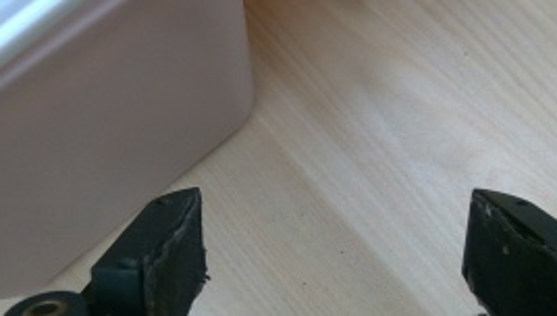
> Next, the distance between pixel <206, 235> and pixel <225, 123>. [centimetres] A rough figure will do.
Just about 5 cm.
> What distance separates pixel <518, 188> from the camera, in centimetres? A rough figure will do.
About 21 cm.
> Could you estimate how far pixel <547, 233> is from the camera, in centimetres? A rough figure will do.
About 8 cm from the camera.
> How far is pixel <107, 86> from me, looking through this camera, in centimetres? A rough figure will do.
Roughly 11 cm from the viewpoint.
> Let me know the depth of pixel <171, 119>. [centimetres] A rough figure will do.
The depth is 15 cm.
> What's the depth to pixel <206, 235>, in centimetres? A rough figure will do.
Maybe 20 cm.
